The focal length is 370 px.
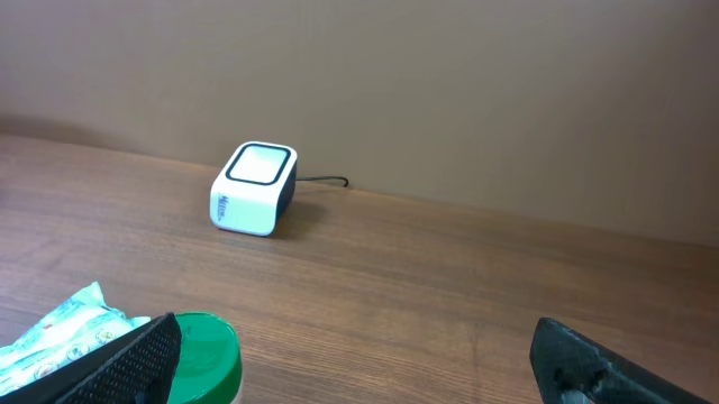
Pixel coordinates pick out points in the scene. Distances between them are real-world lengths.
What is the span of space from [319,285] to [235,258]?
0.352ft

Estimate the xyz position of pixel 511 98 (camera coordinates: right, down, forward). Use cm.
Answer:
(23.2, -15.3, 54.0)

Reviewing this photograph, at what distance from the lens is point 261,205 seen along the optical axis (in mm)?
457

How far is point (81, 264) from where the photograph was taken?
38.7cm

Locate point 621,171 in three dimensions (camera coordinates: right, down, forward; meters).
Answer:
(0.409, -0.046, 0.555)

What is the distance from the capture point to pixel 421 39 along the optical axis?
52.8cm

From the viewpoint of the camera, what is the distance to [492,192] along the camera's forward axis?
23.82 inches

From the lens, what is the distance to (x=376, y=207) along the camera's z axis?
584mm

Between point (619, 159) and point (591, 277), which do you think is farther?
point (619, 159)

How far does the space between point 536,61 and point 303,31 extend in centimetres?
34.3

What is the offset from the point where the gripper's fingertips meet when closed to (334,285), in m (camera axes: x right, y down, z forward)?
(-0.024, 0.058, 0.306)

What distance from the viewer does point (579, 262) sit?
496 mm

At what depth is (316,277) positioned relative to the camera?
0.410 metres

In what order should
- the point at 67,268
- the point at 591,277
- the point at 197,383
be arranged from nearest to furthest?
the point at 197,383 → the point at 67,268 → the point at 591,277

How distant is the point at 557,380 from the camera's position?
83mm

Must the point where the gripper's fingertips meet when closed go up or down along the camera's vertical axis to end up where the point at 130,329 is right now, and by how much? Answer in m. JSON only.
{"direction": "down", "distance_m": 0.064}

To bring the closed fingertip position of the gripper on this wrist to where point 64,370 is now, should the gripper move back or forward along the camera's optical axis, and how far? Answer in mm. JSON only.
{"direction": "back", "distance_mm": 30}

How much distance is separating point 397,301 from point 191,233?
271mm

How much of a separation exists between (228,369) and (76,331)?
15.0cm

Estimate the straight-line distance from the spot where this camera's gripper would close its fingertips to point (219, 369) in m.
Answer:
0.139

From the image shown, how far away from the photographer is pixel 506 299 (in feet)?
1.346

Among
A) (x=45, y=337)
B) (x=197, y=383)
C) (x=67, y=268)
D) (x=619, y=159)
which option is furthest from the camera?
(x=619, y=159)

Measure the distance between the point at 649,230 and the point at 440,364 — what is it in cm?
49.2

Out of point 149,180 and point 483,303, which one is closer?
point 483,303

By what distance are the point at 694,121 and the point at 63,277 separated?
2.668 feet

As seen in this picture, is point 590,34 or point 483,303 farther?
point 590,34

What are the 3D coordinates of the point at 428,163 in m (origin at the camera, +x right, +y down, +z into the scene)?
(0.120, -0.062, 0.604)
